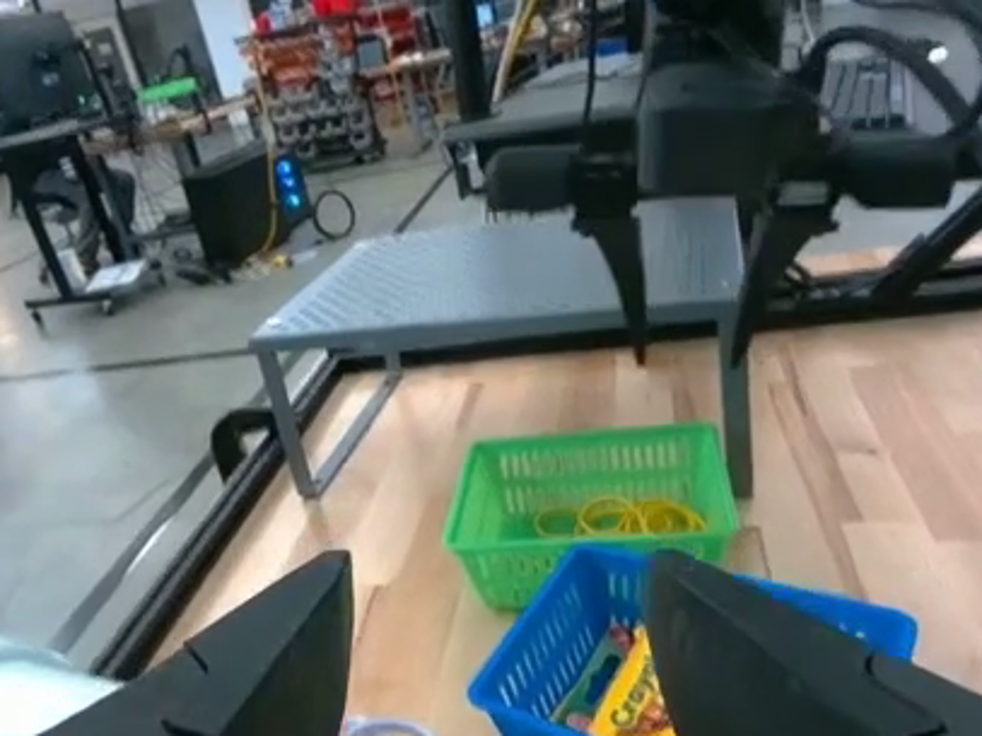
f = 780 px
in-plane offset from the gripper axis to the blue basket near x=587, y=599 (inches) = right: 2.6 / down: 6.0
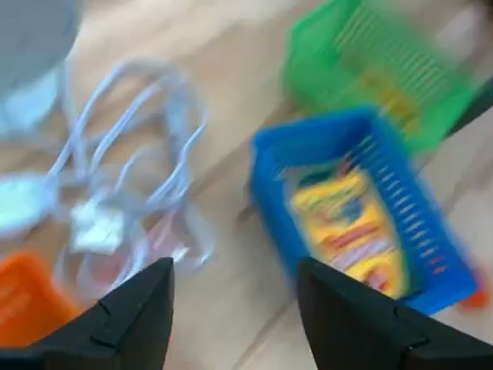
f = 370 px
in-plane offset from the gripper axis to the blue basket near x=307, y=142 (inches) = right: 2.7 / up: 0.2
